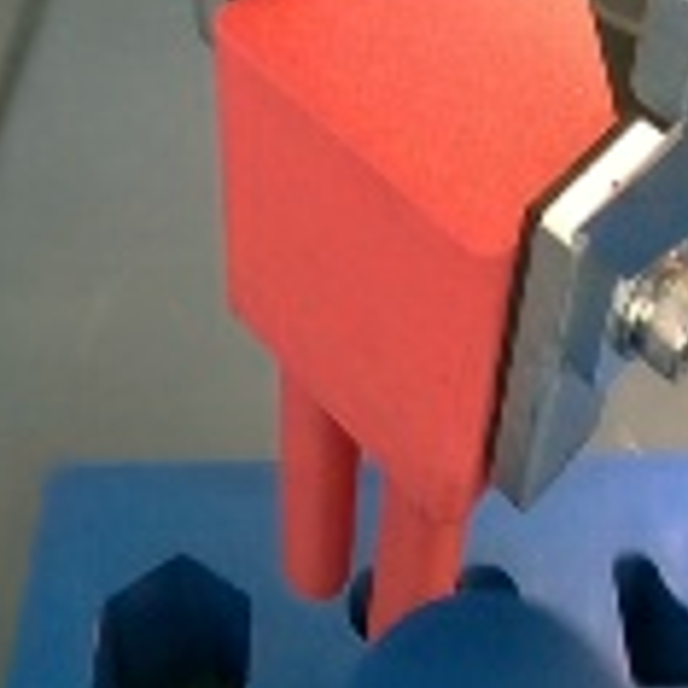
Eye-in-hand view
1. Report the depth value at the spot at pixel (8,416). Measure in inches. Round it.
It's roughly 13 in from the lens.
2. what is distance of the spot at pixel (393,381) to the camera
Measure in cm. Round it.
13 cm.
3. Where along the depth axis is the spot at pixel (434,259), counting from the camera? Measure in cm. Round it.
It's roughly 11 cm from the lens.
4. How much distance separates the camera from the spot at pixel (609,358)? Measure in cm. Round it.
12 cm, roughly.
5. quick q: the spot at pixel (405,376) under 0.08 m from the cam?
no
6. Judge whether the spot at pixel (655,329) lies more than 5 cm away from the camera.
yes
